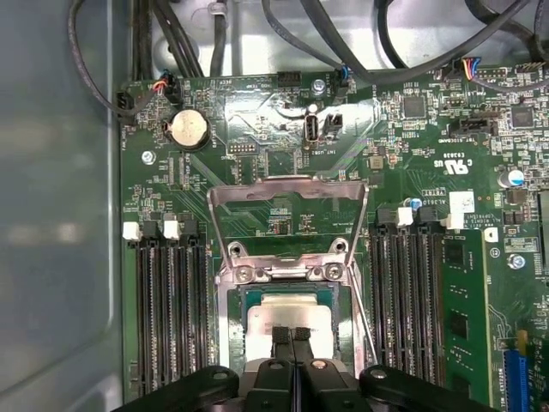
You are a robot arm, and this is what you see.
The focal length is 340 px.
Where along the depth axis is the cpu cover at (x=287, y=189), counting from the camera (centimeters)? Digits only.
17.8
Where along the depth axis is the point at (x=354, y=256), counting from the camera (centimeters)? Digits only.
18.0
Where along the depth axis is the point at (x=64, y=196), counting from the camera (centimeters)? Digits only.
14.3
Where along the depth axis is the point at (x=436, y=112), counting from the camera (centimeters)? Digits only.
18.4
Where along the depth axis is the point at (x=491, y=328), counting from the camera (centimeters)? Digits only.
17.7
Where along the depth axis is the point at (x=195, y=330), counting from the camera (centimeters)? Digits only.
17.9
